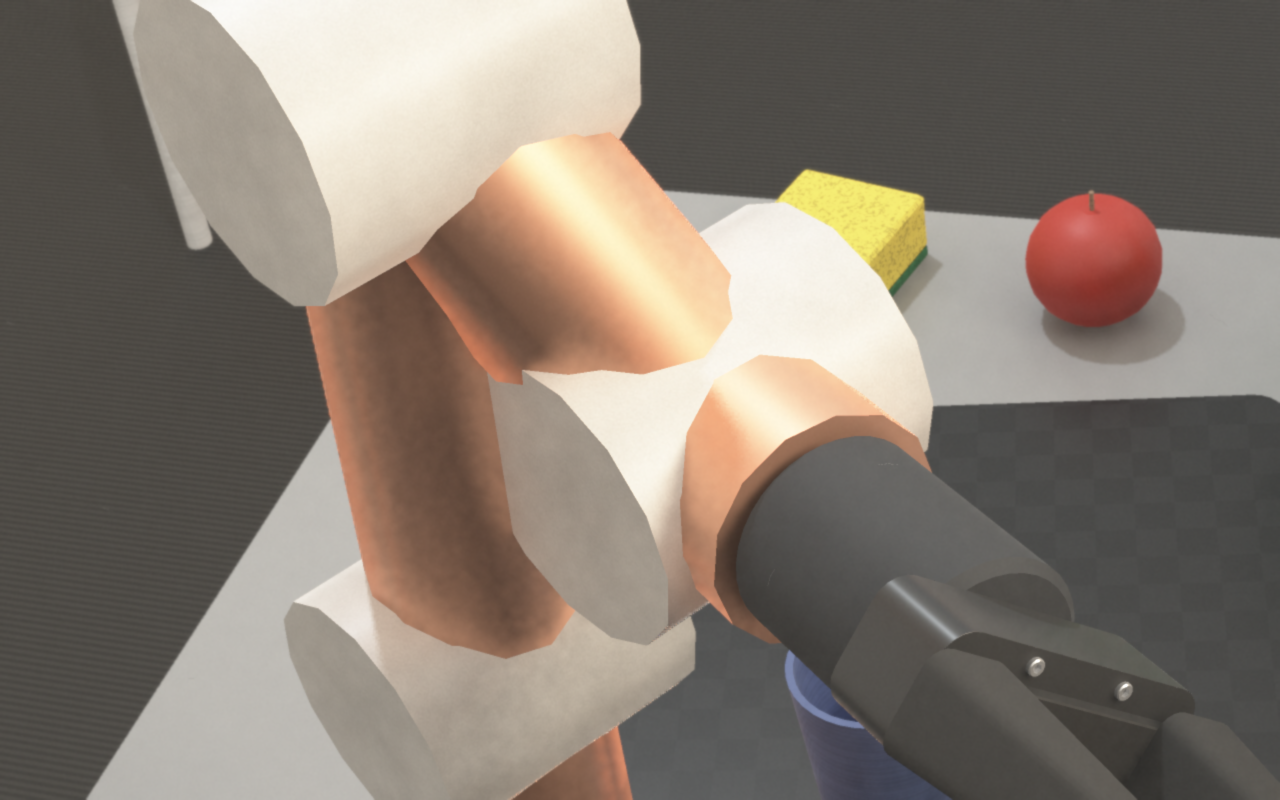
Operator: Give me the range from the camera to the spot at (260, 725). Report lengths in mm.
Robot: It's roughly 1130mm from the lens.
Operator: How far is the spot at (1101, 195) from where the picture was taken (mm)?
Robot: The spot at (1101, 195) sits about 1253mm away.
Operator: Please tell me the depth of the spot at (1051, 396) as seen from the camera. Report lengths in mm.
Robot: I'd estimate 1229mm.
Operator: More than 2000mm between the camera and the spot at (788, 679)? (yes/no)
Robot: no
Operator: Give the depth of the spot at (118, 754) relative to the camera. Report lengths in mm.
Robot: Roughly 1128mm from the viewpoint.
